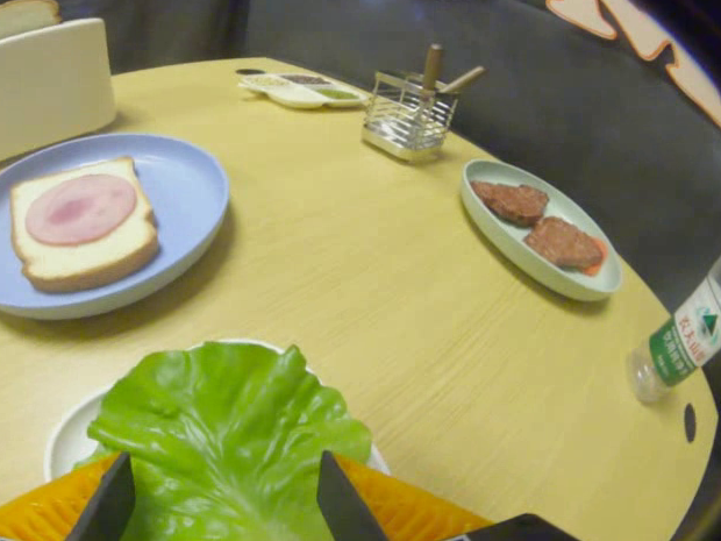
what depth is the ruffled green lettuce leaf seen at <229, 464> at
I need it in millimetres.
Roughly 121 mm.
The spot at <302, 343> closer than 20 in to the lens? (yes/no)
Yes.
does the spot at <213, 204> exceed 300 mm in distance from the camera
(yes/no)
No.
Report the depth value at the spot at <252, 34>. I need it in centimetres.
Roughly 75.5 cm.
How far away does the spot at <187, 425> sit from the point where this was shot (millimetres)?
Roughly 128 mm.
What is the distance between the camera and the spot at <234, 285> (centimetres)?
Roughly 23.6 cm.
